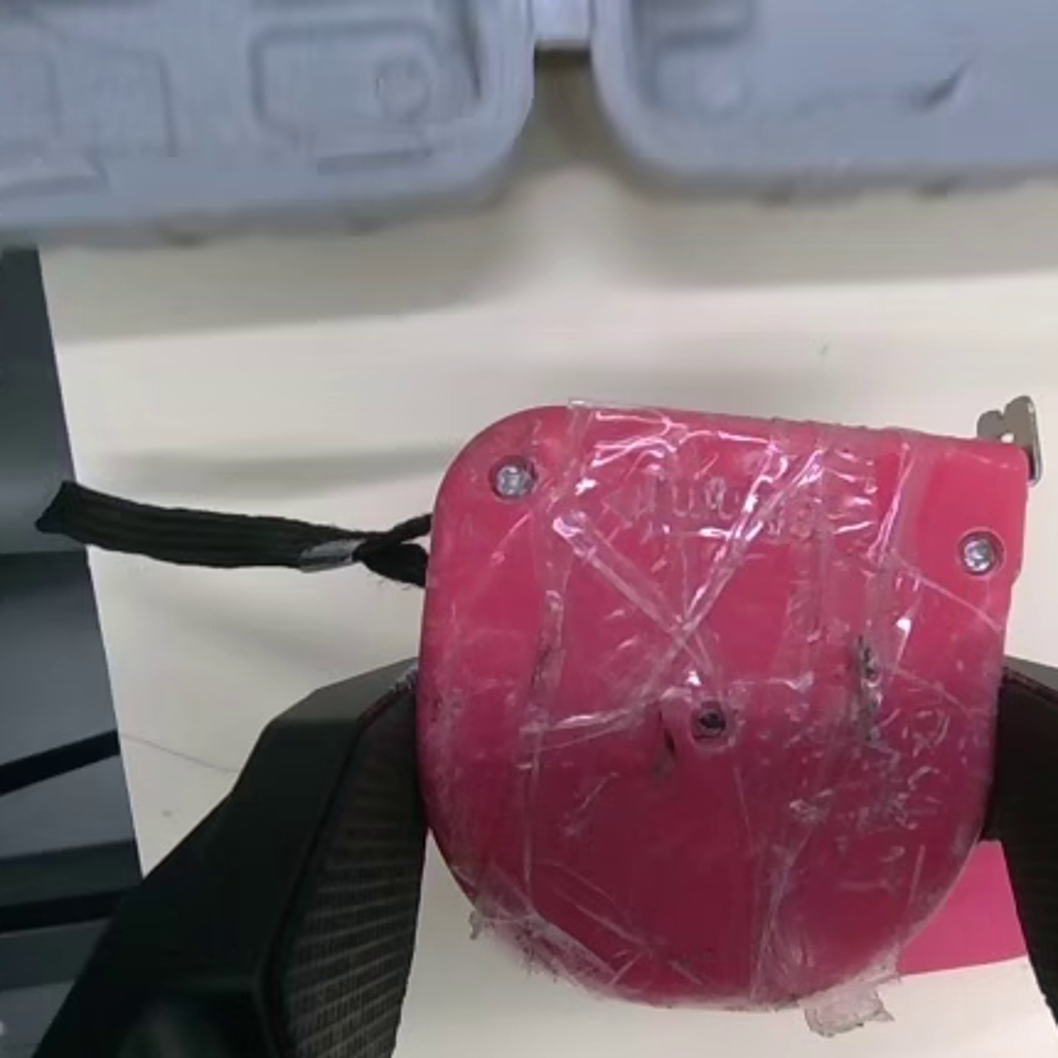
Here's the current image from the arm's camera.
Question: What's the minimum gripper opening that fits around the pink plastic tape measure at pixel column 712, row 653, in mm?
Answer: 54mm

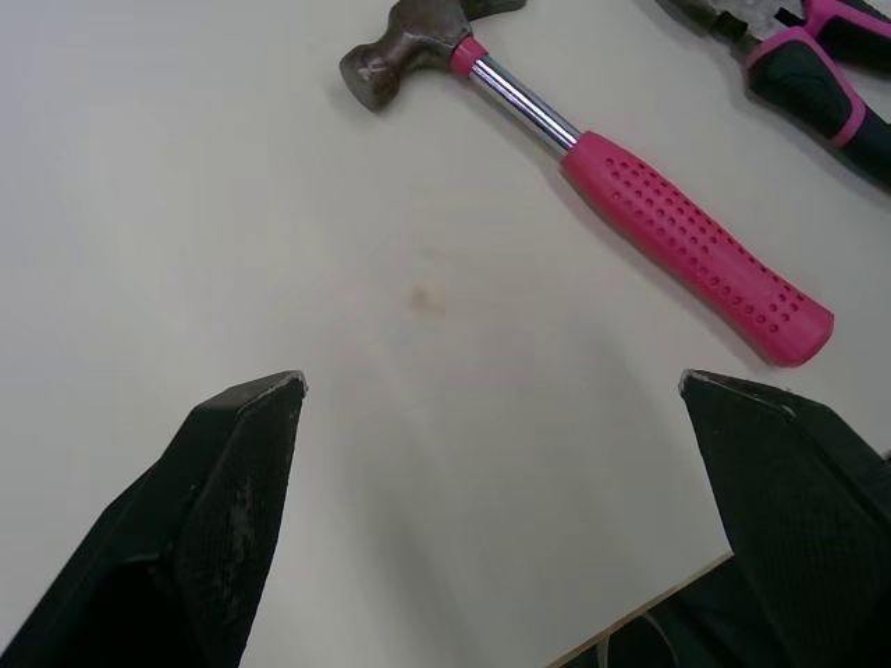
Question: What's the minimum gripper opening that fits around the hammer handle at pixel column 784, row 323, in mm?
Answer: 21mm

